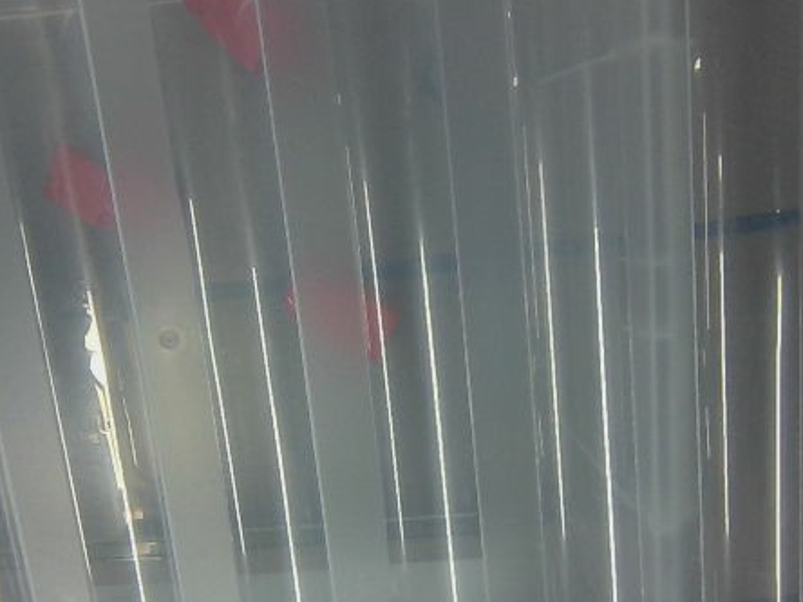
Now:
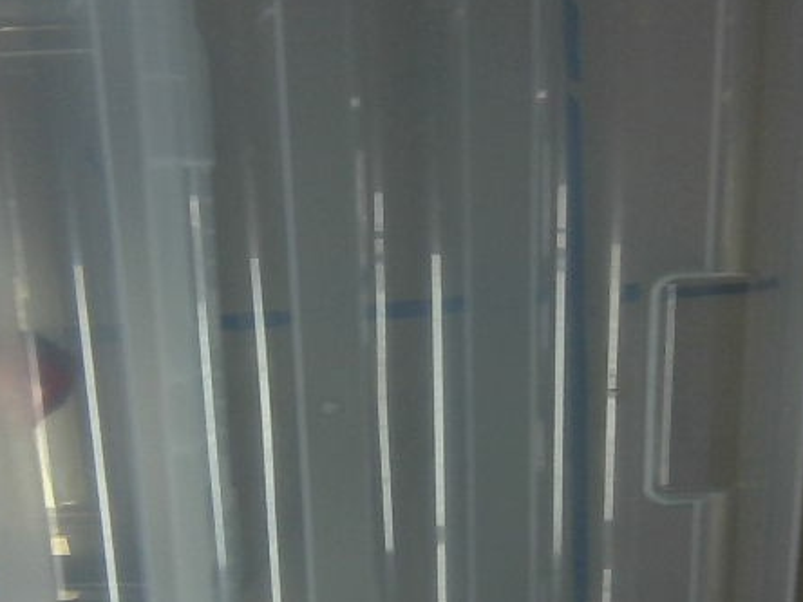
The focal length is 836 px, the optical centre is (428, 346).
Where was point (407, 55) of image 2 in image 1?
out of view
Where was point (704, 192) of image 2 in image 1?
out of view
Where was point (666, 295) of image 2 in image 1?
out of view
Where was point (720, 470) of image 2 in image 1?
out of view
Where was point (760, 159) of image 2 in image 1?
out of view
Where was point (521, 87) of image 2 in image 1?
out of view
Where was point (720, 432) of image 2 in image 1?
out of view
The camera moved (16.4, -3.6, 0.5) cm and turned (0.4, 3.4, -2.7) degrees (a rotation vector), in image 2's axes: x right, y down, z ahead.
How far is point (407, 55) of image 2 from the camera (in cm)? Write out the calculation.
Same point in image 1: out of view, so can't triangulate
Depth by eye ~ 45.1 cm
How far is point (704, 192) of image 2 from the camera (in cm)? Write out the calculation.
Same point in image 1: out of view, so can't triangulate
Depth by eye ~ 47.0 cm
